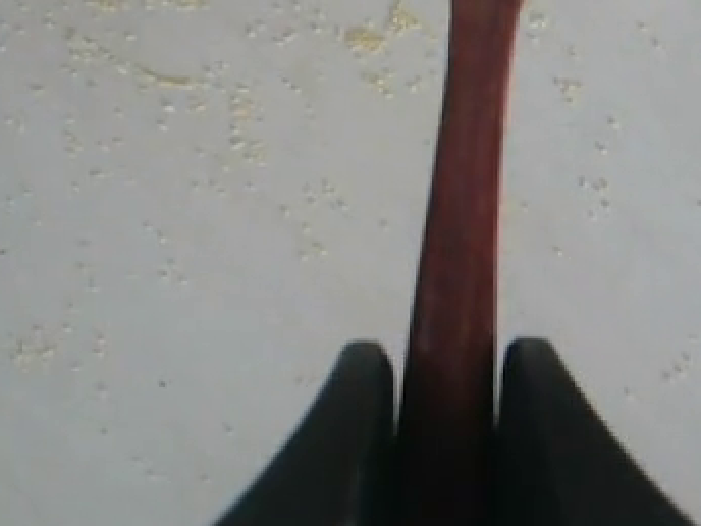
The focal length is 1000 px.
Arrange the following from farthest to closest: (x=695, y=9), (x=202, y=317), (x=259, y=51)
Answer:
(x=202, y=317) → (x=259, y=51) → (x=695, y=9)

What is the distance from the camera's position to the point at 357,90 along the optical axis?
292 millimetres

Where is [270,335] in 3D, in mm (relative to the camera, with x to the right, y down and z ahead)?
(-24, 22, 316)

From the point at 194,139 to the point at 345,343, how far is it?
7.7 centimetres

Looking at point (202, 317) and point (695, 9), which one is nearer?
point (695, 9)

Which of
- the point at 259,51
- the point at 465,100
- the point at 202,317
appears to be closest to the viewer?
the point at 465,100

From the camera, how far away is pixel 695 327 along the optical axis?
285mm

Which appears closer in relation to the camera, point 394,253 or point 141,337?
point 394,253

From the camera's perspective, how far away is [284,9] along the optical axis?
0.958 ft

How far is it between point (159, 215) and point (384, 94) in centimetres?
8.0

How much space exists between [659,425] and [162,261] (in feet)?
0.517

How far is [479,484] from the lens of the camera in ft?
0.343

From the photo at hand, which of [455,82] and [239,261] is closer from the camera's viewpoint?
[455,82]

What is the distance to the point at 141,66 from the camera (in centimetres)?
30.6

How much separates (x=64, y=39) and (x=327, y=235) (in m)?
0.100

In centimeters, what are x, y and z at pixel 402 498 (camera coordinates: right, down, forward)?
(0.5, 2.3, 10.5)

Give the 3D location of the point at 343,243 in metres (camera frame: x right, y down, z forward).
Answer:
(-0.002, -0.006, 0.304)

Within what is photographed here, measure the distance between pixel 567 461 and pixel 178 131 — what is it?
0.778 ft

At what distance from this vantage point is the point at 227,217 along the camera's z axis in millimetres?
311

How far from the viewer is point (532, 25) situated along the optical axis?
276 mm

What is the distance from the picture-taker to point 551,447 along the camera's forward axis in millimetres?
92

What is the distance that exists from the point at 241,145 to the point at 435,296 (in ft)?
0.676

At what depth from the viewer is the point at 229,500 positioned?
331 mm
